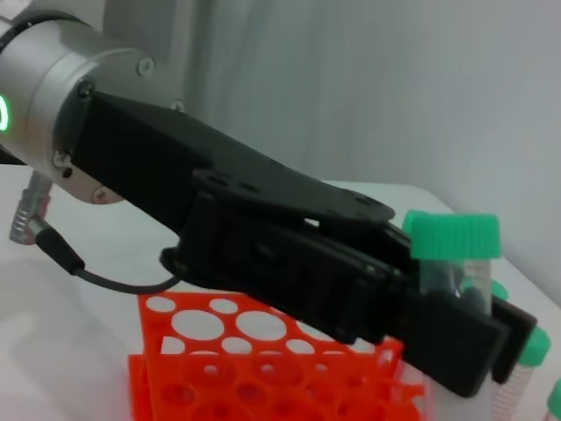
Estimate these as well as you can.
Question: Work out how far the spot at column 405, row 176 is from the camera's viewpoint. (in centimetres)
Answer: Measured from the camera, the spot at column 405, row 176 is 78.8 centimetres away.

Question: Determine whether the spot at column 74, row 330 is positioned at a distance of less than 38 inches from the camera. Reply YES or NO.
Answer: YES

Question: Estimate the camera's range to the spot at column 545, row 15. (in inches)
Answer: The spot at column 545, row 15 sits 23.7 inches from the camera.

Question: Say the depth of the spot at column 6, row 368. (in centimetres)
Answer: The camera is separated from the spot at column 6, row 368 by 39.1 centimetres.

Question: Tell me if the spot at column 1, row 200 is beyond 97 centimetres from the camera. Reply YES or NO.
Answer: NO

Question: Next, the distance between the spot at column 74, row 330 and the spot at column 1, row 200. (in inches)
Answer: The actual distance between the spot at column 74, row 330 and the spot at column 1, row 200 is close to 6.5 inches.

